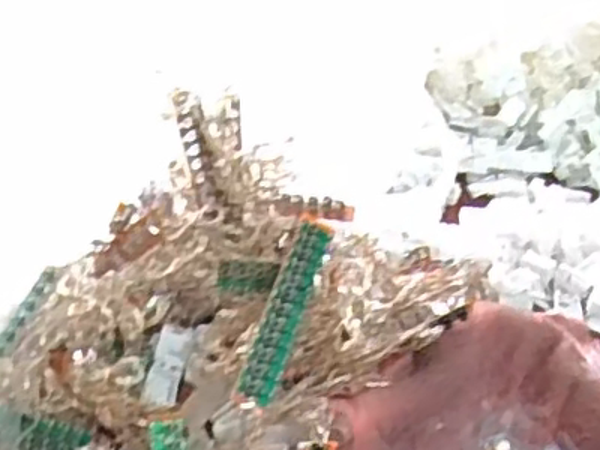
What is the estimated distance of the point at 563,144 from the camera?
2.720ft

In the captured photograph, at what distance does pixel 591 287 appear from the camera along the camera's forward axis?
2.122ft

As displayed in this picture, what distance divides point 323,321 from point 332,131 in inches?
14.11

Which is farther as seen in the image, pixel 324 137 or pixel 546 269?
pixel 324 137

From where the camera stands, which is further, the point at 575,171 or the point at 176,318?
the point at 575,171

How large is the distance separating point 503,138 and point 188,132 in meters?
0.381

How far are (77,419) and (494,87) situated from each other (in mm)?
539

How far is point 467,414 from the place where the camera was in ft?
1.640

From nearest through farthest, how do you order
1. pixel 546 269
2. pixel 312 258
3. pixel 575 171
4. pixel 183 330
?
pixel 312 258 < pixel 183 330 < pixel 546 269 < pixel 575 171

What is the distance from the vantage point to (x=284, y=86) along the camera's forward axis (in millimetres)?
844

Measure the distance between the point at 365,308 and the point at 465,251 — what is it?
0.219m

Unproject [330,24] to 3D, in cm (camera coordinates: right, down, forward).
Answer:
(3.2, -21.1, 90.5)

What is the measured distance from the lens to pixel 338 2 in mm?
931

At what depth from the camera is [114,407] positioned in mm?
494

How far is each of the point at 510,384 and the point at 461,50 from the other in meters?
0.451

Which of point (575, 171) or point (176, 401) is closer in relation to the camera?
point (176, 401)

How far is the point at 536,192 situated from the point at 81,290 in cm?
42.1

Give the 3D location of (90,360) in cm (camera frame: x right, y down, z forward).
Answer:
(-12.8, 8.3, 52.7)

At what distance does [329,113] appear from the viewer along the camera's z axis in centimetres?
82.5

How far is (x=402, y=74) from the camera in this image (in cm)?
85.5

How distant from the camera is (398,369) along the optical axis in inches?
19.40

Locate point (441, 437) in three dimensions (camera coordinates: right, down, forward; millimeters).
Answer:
(81, 122, 491)

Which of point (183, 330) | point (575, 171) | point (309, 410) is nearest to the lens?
point (309, 410)
